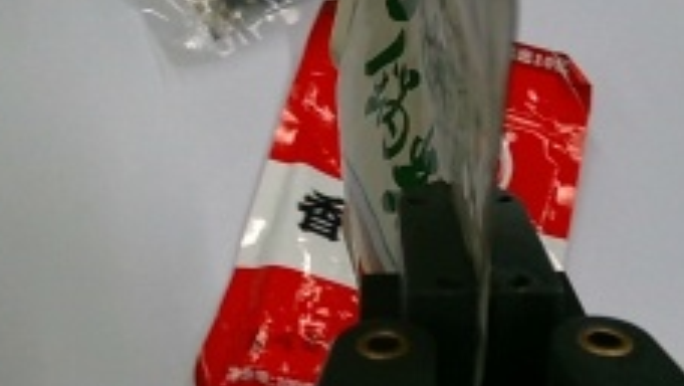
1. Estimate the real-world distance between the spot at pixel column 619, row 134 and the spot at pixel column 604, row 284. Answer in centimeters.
approx. 9.7 cm
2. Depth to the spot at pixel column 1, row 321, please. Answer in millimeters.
approx. 288 mm
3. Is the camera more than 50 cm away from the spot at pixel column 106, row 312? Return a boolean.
false
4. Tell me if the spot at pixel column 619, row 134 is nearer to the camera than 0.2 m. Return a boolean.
false
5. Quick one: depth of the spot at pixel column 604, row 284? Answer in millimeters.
approx. 323 mm
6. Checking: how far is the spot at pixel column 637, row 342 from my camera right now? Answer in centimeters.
approx. 6.8 cm
